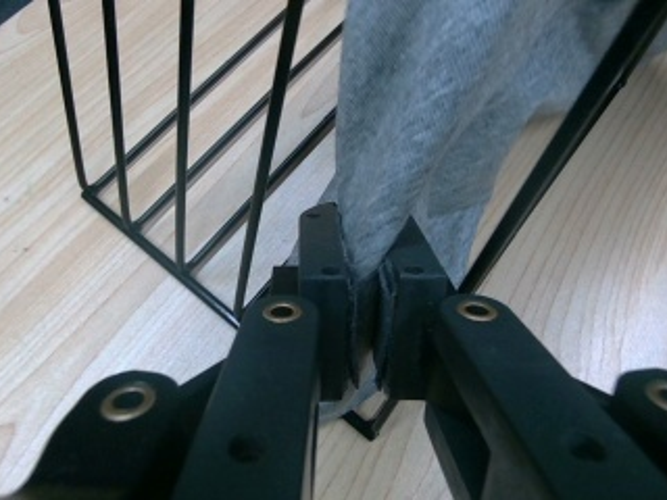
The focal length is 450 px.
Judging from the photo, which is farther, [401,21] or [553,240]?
[553,240]

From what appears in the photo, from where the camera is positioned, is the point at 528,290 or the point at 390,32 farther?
the point at 528,290

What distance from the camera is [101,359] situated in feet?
0.567

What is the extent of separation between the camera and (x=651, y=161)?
7.73 inches

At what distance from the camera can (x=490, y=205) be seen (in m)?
0.192

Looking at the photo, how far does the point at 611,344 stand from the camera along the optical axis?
0.548ft

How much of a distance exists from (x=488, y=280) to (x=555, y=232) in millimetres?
36

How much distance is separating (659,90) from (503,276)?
4.78 inches

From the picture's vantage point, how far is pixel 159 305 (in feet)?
0.592

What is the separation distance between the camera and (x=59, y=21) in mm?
149

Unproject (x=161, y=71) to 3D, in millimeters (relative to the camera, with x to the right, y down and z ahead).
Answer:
(-89, -92, 231)

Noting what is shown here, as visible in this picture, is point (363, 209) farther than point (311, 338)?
Yes

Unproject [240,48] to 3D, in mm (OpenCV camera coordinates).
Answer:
(-48, -103, 229)

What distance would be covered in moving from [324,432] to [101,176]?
0.498 ft

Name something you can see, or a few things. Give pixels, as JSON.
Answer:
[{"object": "grey cloth", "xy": [440, 115]}]

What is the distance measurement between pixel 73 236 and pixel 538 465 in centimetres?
20.2

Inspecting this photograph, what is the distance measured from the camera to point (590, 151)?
20.0 cm

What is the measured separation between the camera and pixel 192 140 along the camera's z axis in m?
0.211
